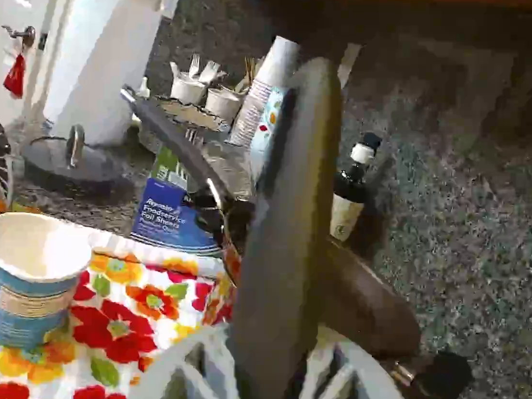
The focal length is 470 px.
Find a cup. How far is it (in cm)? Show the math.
Location: (34, 254)
Opposite edges: (33, 348), (36, 213)
Apparent size = √((36 - 33)² + (348 - 213)²) = 135 px
Physical size ≈ 11.4 cm
Distance from the camera = focal length × physical size / apparent size = 470 × 11.4 / 135 = 39.7 cm
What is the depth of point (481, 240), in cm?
53.3
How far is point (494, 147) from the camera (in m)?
0.554
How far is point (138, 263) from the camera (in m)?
0.549
